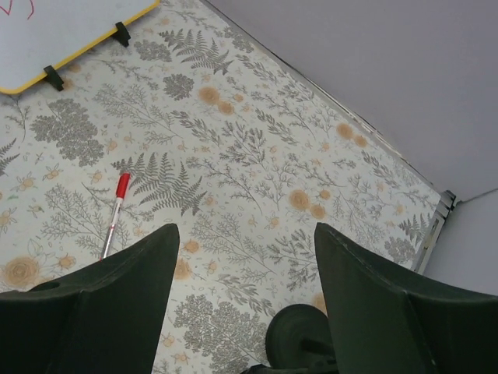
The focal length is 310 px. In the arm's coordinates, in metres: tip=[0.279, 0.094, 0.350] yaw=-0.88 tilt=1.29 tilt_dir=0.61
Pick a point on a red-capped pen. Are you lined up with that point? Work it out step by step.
Red-capped pen: at (115, 213)
Going straight down, the gripper lands at: (188, 291)
Gap right in the picture: about -0.117 m
Gap up in the picture: about 0.106 m
Picture right, in the arm's axes = (cos(yaw), sin(yaw)) = (cos(-0.88), sin(-0.88)) = (0.637, -0.771)
Picture up, in the arm's axes = (-sin(yaw), cos(yaw)) = (0.771, 0.637)
Move = gap right * picture right + gap up * picture up = -0.117 * (0.637, -0.771) + 0.106 * (0.771, 0.637) = (0.007, 0.158) m
Target = tip + move = (0.279, 0.094) + (0.007, 0.158) = (0.286, 0.252) m
Distance to move = sqrt(0.007^2 + 0.158^2) = 0.158 m
Lined up (within 0.02 m)? 0.158 >= 0.02, so no
